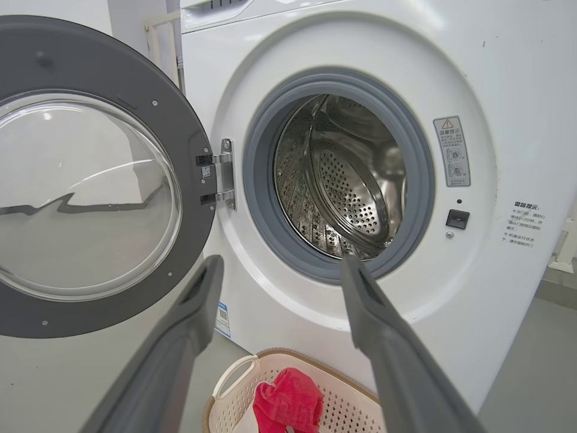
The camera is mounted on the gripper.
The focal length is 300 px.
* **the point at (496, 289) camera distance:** 35 cm
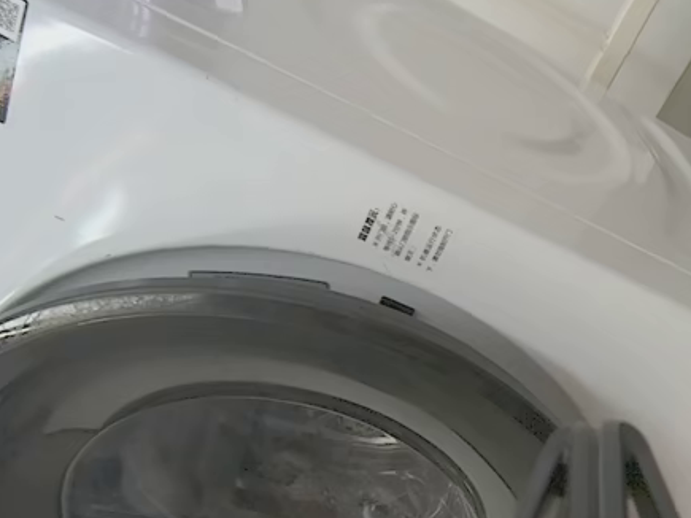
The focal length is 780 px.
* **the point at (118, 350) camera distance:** 48 cm
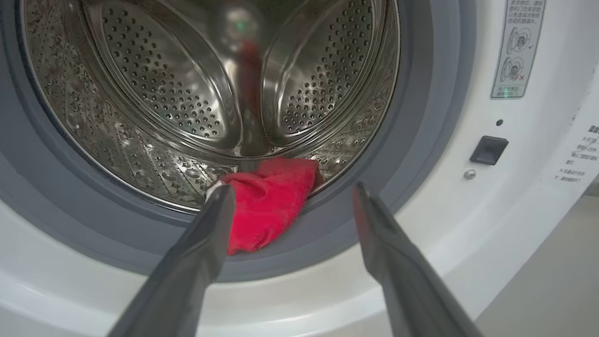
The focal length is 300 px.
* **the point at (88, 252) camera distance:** 23 cm
